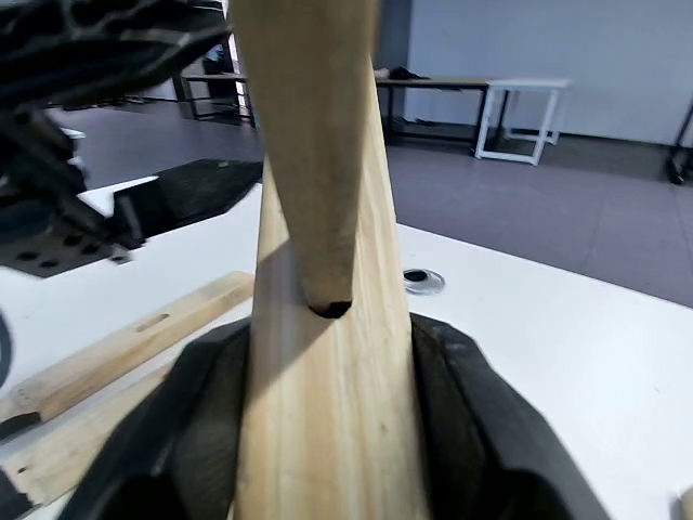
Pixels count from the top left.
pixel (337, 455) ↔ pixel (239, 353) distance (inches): 1.2
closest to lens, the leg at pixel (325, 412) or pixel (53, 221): leg at pixel (325, 412)
